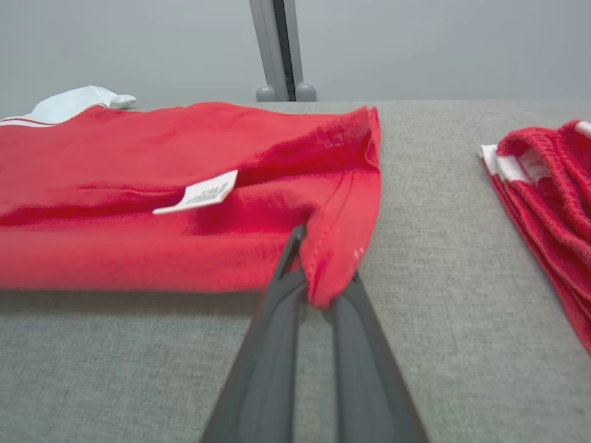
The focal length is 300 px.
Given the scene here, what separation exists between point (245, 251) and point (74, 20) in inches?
25.95

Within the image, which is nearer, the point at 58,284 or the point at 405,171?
the point at 58,284

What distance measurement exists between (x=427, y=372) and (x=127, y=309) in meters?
0.142

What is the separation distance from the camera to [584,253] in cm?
11.4

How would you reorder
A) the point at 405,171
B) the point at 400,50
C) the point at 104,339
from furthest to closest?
the point at 400,50
the point at 405,171
the point at 104,339

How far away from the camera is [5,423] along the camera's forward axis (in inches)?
5.04

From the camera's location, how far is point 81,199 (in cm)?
17.9

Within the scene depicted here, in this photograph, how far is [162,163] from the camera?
0.671 feet

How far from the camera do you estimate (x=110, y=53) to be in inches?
22.53

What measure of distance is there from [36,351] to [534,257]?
0.816ft

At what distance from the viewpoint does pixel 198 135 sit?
0.758ft

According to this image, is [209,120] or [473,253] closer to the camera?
[473,253]

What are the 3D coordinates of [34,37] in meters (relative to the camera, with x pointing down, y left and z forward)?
(-0.343, 0.487, 0.569)

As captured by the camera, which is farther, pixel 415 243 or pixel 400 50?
pixel 400 50

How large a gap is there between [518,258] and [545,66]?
1.704 ft

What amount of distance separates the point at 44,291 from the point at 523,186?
266 millimetres

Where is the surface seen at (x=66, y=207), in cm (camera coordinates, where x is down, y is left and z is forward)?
(-0.8, 12.9, 17.8)

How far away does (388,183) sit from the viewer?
192 mm

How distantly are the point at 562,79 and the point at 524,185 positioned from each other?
19.99 inches

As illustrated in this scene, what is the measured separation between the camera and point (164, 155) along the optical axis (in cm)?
21.2

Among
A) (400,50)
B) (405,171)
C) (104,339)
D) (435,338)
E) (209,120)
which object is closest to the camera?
(435,338)

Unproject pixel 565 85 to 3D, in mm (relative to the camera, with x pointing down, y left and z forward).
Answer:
(-238, -469, 472)

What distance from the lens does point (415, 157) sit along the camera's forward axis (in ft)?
0.681
